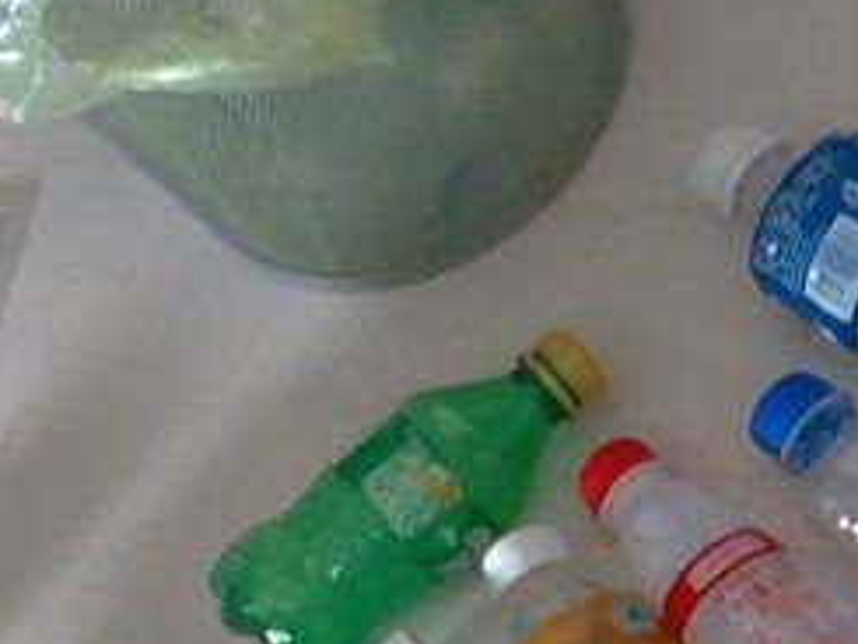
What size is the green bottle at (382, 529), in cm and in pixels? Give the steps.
Actual size ≈ 15.6 cm
Edges: (255, 633), (594, 357)
Size in pixels = sqrt((594 - 255)^2 + (633 - 357)^2) = 437 px
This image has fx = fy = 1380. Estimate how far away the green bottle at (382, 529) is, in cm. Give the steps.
Depth = focal length * actual size / size in pixels = 1380 * 15.6 / 437 = 49.3 cm
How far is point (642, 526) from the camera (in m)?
0.46
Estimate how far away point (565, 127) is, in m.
0.55
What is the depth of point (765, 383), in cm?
48.8
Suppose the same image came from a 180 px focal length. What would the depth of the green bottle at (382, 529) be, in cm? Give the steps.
Depth = focal length * actual size / size in pixels = 180 * 15.6 / 437 = 6.4 cm
